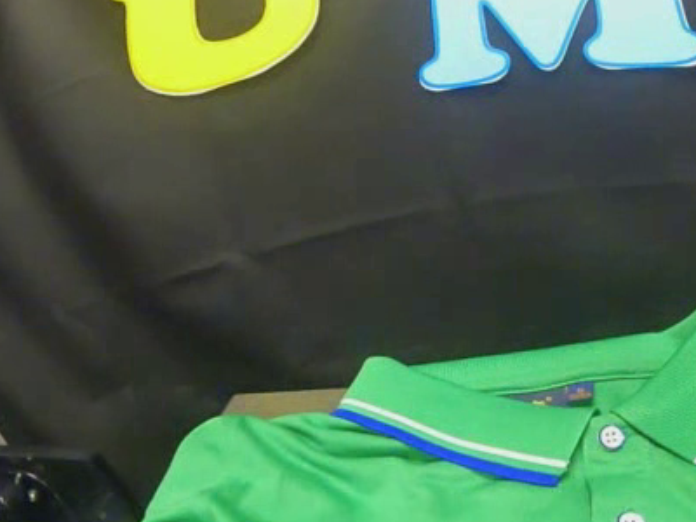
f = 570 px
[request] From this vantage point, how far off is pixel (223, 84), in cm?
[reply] 74.4
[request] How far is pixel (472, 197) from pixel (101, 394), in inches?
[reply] 25.9
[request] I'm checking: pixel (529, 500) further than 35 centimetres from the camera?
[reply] No
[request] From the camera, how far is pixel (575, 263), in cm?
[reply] 69.7
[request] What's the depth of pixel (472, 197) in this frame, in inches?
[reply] 28.1
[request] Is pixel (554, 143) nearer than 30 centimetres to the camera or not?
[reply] No
